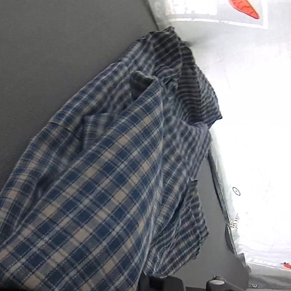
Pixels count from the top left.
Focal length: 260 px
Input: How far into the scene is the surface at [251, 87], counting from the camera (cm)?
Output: 45.2 centimeters
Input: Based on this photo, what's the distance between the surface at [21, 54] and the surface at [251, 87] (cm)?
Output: 39.9 centimeters
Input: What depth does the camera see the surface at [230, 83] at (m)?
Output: 0.468 meters
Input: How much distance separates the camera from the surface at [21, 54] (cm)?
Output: 17.4 centimeters
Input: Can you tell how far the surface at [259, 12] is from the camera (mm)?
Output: 360 millimeters
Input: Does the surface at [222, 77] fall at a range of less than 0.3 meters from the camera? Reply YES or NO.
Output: NO
